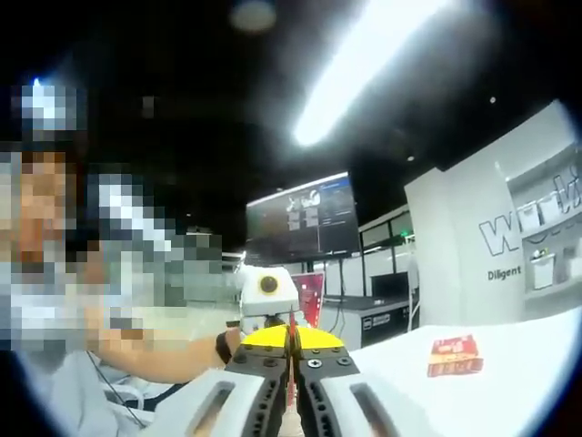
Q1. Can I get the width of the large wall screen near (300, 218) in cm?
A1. Approx. 34.6 centimetres

